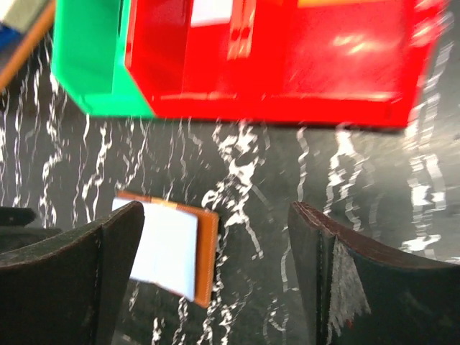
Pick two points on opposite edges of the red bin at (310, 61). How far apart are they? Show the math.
Real size ≈ 23.9 cm
Opposite edges: (125, 63), (427, 63)
Size in pixels = 427 − 125 = 302 px
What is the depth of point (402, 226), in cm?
22.8
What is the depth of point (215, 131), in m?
0.311
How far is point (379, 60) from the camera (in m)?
0.234
